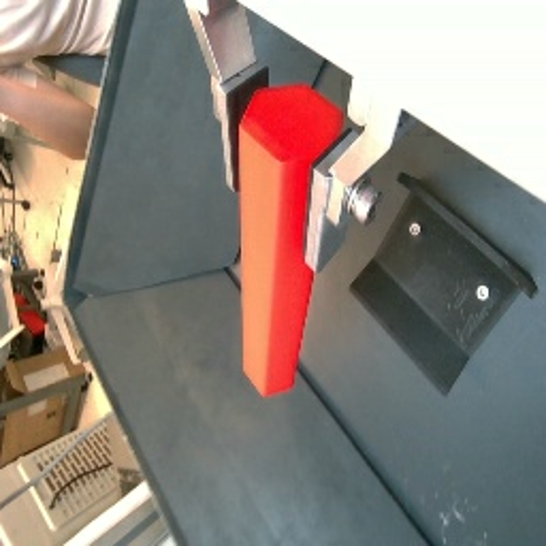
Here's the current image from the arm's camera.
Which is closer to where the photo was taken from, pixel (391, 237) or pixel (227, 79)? pixel (227, 79)
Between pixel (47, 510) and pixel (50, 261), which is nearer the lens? pixel (47, 510)
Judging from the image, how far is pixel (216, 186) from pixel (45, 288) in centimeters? about 222.3 cm
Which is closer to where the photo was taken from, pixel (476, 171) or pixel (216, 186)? pixel (476, 171)
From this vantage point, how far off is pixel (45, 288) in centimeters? about 217.0 cm
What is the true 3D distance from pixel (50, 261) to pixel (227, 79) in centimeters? about 247.4 cm
